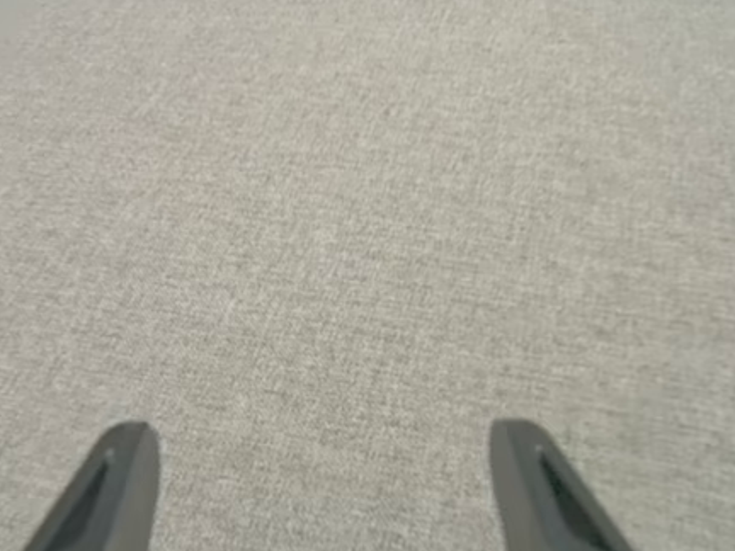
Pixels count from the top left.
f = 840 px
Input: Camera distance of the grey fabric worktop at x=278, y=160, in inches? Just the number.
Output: 9.1
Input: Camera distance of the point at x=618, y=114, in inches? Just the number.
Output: 9.7
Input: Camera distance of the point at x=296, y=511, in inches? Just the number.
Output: 6.0
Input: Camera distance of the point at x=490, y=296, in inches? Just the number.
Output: 7.5
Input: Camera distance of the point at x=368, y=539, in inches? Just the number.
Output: 5.8
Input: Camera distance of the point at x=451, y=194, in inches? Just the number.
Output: 8.6
